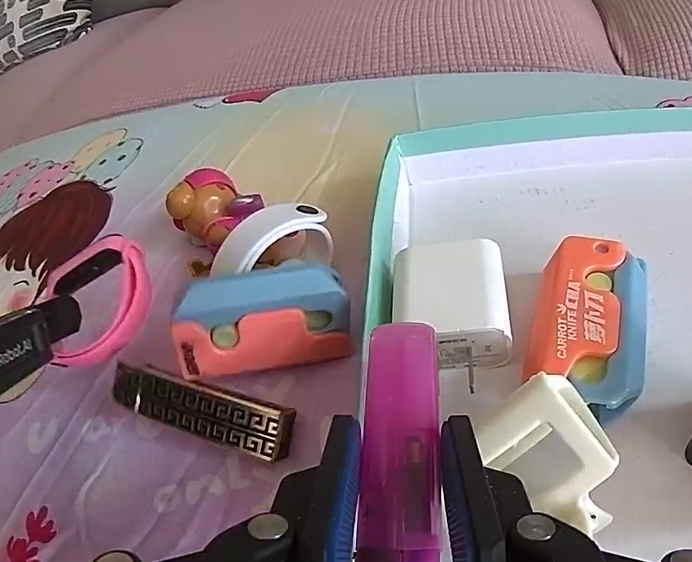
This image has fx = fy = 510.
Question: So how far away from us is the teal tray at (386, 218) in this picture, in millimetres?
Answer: approx. 218 millimetres

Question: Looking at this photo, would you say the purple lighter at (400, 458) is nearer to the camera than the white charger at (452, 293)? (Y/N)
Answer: Y

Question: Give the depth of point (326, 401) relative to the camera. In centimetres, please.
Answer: approx. 19.6 centimetres

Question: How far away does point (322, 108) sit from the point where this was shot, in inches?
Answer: approx. 13.4 inches

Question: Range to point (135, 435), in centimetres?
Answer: approx. 20.9 centimetres

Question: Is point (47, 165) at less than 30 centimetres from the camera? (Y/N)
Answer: N

